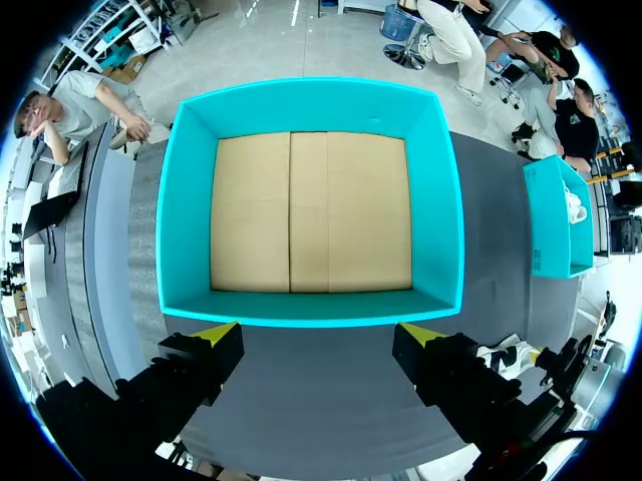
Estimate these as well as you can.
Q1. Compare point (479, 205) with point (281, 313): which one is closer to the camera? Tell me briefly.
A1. Should be point (281, 313).

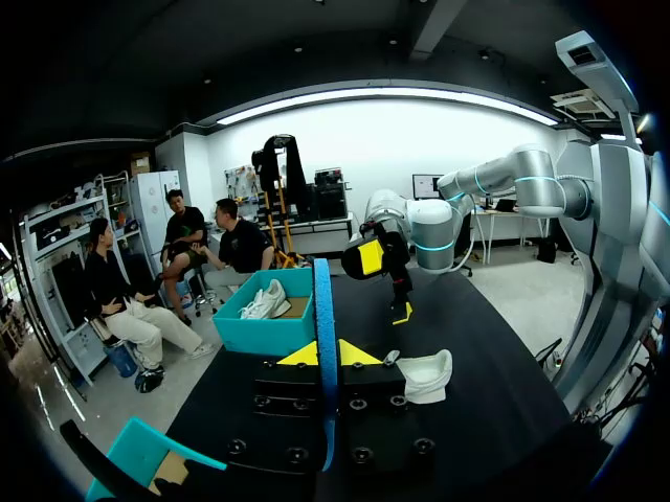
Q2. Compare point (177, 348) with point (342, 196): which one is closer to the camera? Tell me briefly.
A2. Should be point (177, 348).

